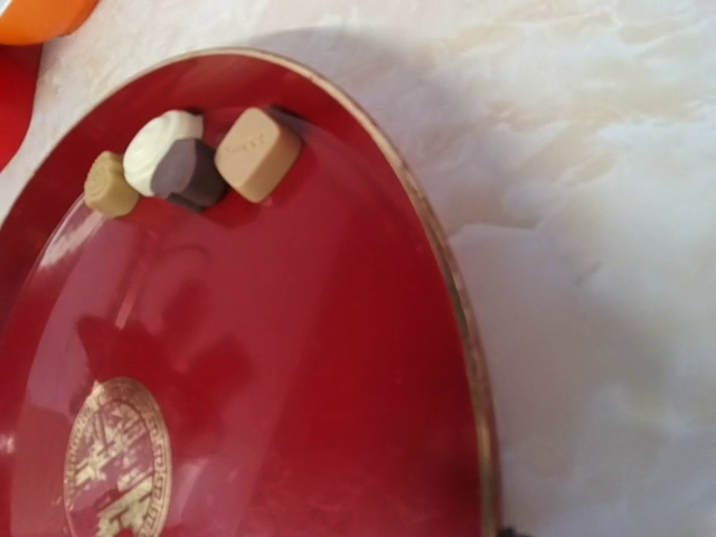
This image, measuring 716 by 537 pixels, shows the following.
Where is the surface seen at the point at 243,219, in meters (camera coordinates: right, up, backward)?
(-0.035, 0.016, -0.183)

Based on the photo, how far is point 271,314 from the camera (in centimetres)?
16.5

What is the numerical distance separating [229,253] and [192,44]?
0.122 m

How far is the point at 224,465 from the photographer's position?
158 millimetres

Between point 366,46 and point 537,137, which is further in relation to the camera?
point 366,46

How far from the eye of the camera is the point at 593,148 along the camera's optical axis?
4.94 inches

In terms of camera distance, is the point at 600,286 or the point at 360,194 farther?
the point at 360,194

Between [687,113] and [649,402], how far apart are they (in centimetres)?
6.4

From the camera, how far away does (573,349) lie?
116 millimetres

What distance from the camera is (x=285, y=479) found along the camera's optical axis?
0.145 metres

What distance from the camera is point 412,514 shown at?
12.1 cm

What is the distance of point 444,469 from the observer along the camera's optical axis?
119mm

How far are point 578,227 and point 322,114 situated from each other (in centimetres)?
7.7

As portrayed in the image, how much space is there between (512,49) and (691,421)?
103 millimetres

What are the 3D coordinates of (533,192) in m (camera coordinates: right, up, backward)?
(0.043, 0.018, -0.132)

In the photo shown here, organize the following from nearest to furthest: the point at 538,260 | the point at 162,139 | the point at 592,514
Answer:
the point at 592,514
the point at 538,260
the point at 162,139

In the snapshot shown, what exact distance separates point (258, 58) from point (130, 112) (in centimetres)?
8.6

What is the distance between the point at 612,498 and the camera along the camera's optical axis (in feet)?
0.338

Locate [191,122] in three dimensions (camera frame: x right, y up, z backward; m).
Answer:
(-0.061, 0.055, -0.207)

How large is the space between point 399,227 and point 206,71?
0.099 meters

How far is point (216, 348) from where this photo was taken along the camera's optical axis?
17.4cm

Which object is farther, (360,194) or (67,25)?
(67,25)

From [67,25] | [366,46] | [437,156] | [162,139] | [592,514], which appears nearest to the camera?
[592,514]
